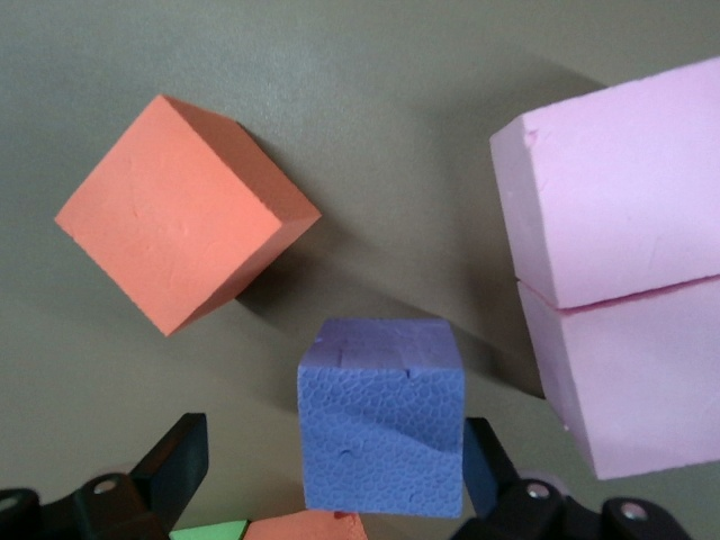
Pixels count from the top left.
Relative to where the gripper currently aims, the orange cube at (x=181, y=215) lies 5.2 cm to the left and 8.4 cm up.
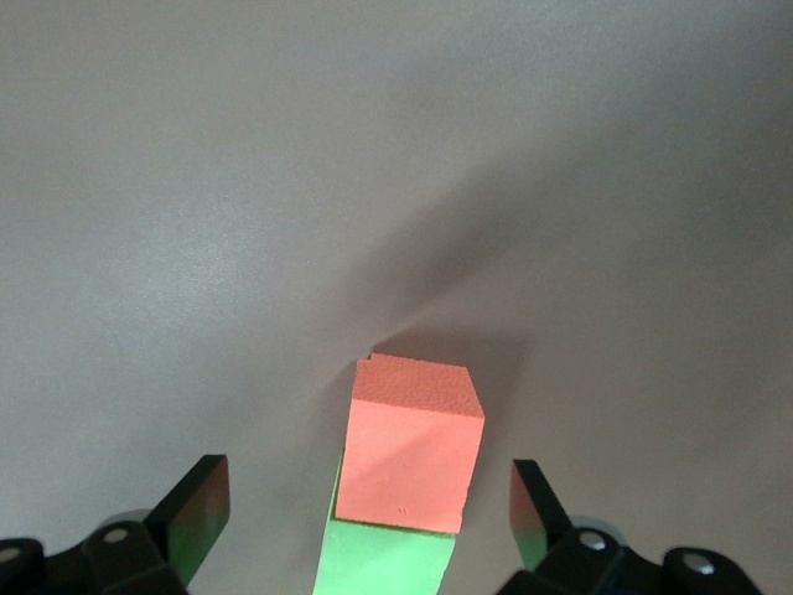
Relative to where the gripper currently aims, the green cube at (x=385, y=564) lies 0.3 cm to the right and 6.8 cm down.
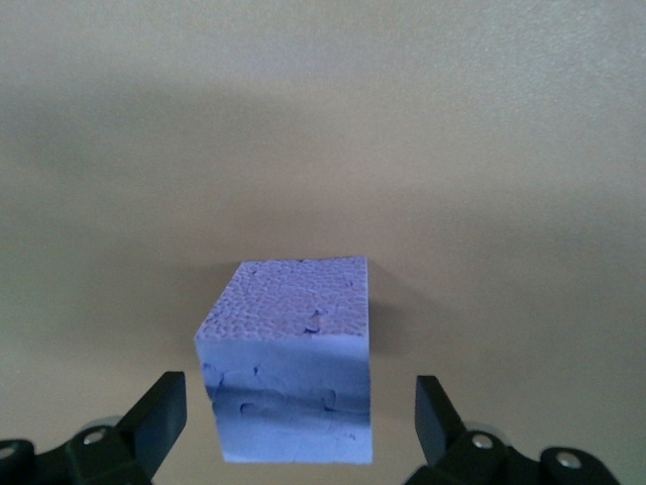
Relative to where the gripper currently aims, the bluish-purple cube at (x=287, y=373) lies 0.2 cm to the left and 2.4 cm up.
